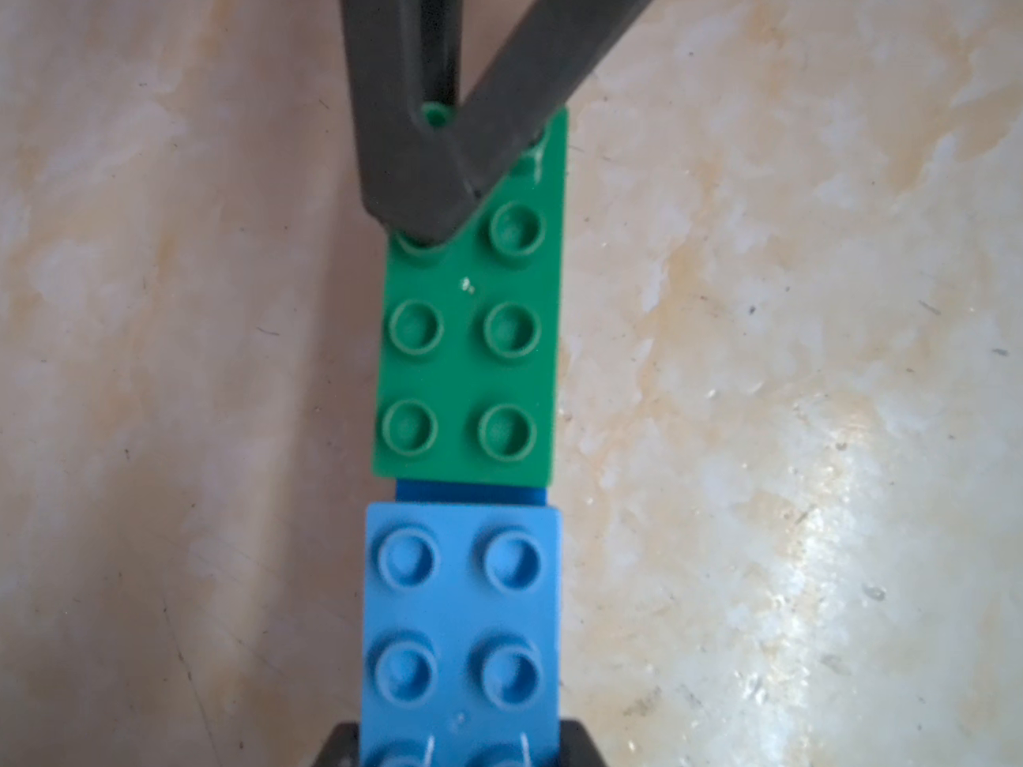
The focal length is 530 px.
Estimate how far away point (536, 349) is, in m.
0.083
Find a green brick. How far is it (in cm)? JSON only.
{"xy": [466, 351], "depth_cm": 8.5}
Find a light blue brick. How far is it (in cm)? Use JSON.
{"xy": [460, 622], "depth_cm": 7.9}
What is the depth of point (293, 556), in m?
0.172
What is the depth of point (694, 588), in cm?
15.7
